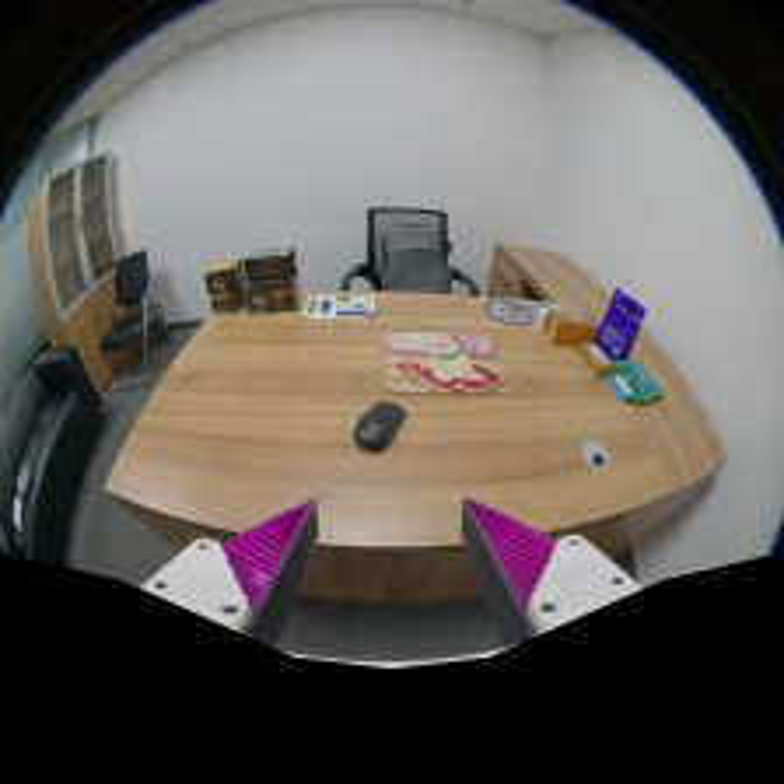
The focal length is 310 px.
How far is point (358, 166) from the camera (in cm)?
147.9
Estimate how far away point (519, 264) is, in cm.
124.9
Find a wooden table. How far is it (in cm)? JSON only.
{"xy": [246, 439], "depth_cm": 48.7}
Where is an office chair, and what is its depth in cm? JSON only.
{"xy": [418, 250], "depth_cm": 138.0}
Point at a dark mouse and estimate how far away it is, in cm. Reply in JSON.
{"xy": [379, 425], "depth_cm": 48.7}
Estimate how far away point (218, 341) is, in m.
0.70
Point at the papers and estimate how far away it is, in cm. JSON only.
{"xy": [439, 355], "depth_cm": 68.1}
